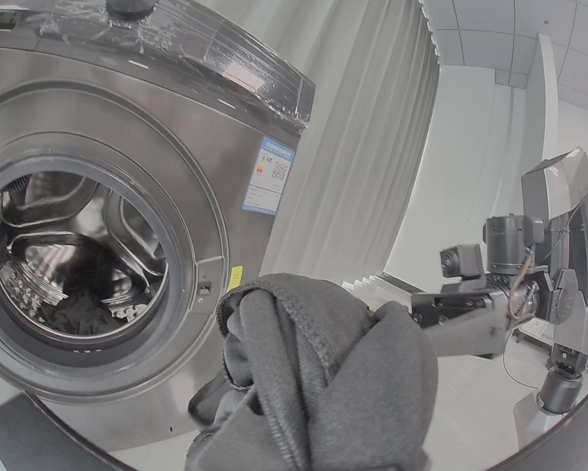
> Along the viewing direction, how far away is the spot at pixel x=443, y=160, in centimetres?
199.5 cm
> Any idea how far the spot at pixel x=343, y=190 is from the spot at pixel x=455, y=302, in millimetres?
1131 mm
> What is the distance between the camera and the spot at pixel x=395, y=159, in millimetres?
1555 mm
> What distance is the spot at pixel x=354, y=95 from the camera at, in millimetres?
956 mm
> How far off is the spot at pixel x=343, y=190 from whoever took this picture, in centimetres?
121.2 cm
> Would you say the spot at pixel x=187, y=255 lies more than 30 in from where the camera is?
no
